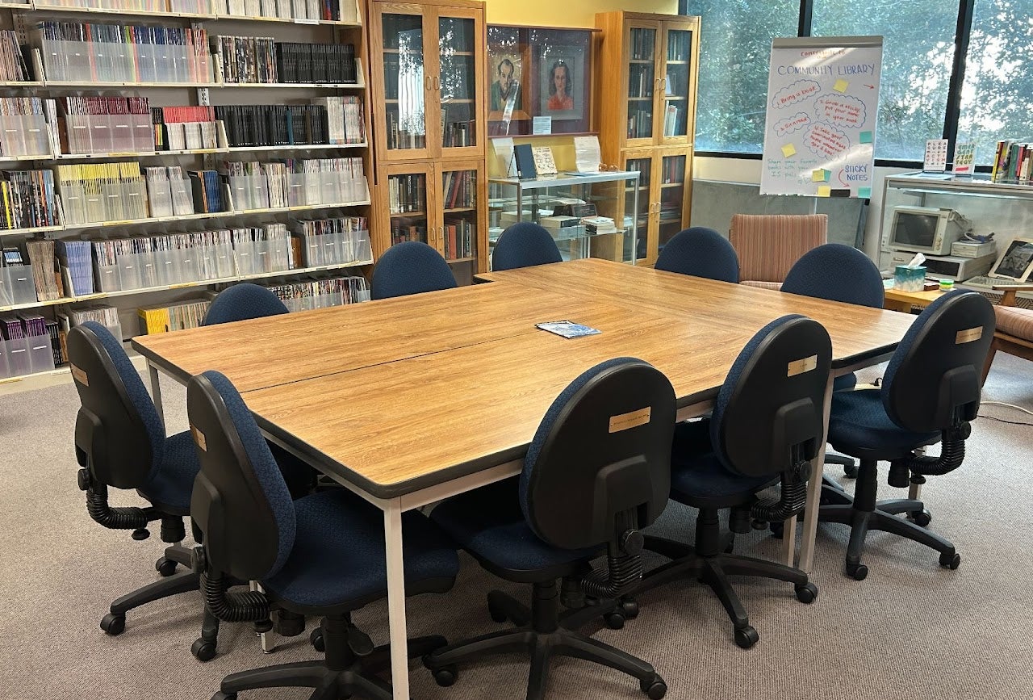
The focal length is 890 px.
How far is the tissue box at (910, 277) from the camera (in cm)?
501.6
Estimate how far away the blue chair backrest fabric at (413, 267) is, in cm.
397.9
